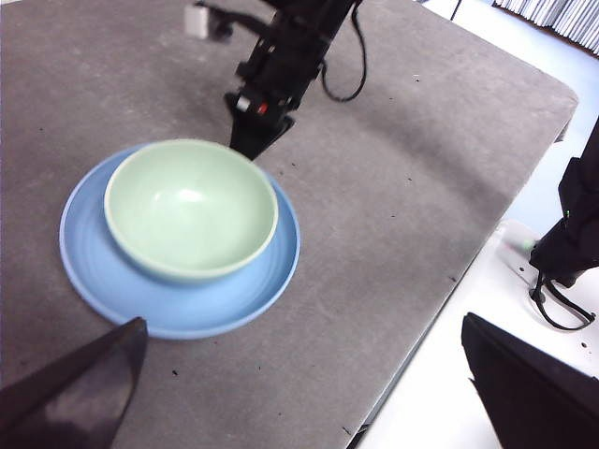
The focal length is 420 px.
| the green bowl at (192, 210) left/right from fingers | 0.118 m left |
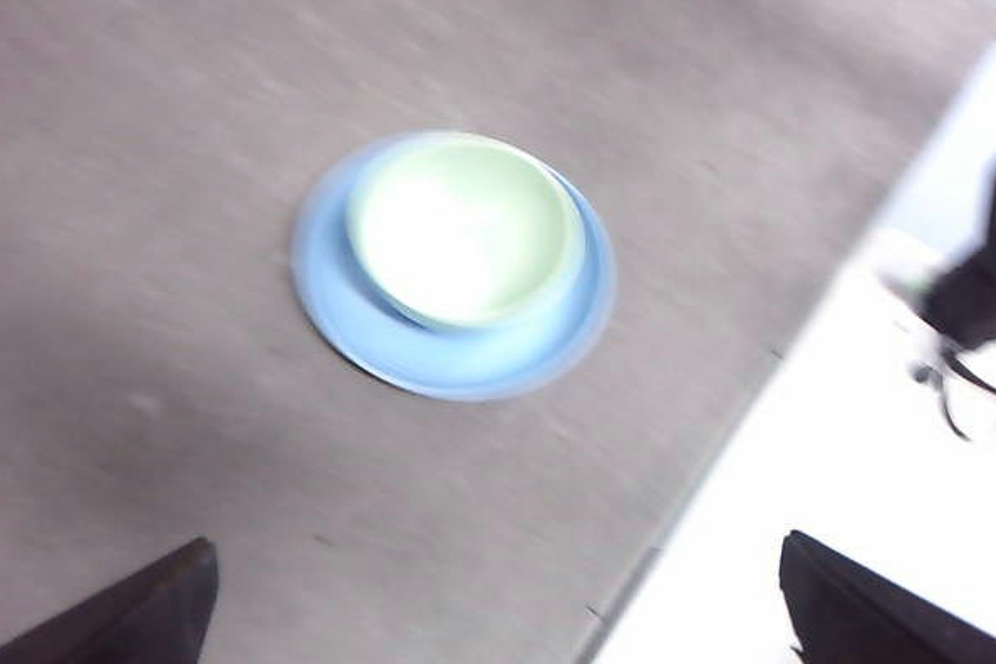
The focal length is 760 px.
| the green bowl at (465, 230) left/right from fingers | 0.027 m left |
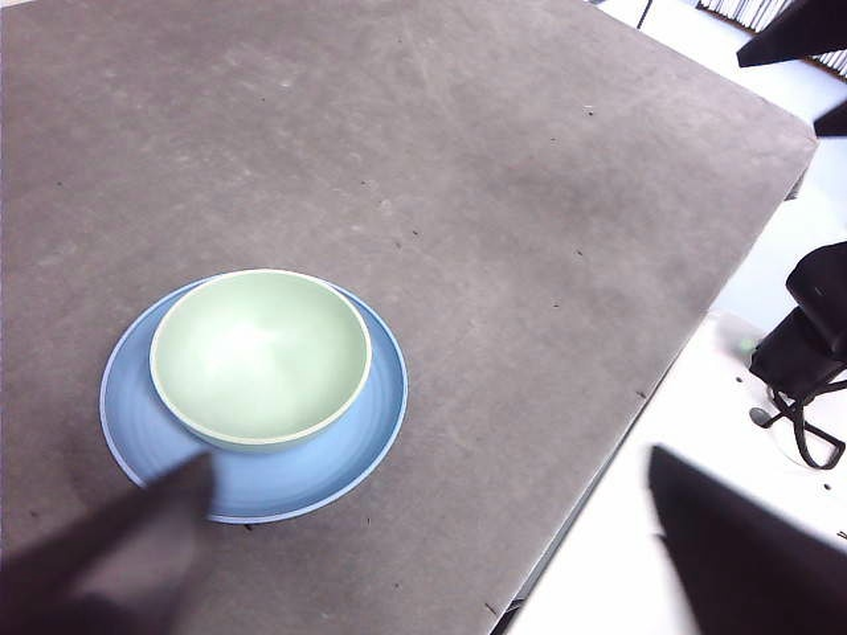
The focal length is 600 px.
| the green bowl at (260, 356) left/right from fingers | 0.132 m left |
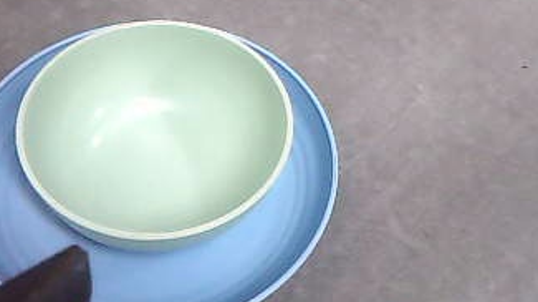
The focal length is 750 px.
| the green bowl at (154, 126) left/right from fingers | 0.132 m left |
